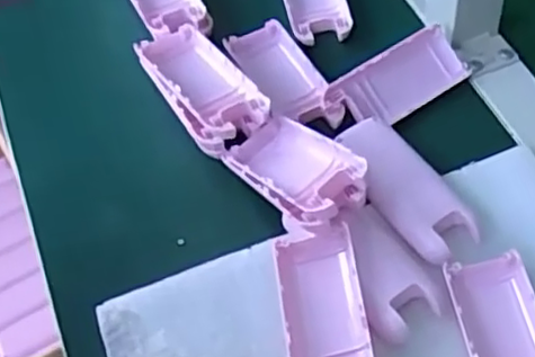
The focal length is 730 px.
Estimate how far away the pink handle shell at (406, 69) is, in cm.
48.3
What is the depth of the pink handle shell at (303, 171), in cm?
42.2
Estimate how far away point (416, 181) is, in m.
0.42
